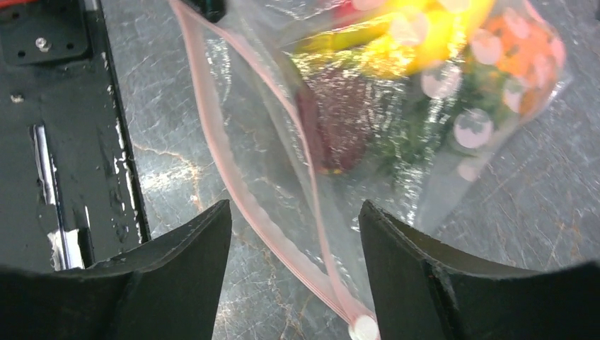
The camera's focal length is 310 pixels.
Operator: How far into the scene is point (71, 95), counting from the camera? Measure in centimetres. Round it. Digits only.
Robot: 28
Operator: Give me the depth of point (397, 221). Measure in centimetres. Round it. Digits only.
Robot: 11
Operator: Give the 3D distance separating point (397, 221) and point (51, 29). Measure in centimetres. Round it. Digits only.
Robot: 35
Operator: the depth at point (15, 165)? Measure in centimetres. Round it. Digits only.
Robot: 26
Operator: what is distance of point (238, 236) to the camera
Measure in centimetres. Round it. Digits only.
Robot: 27
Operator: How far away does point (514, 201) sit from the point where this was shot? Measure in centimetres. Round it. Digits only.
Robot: 31
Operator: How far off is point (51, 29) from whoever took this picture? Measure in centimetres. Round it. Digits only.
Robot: 28
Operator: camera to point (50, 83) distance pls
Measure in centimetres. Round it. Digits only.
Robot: 28
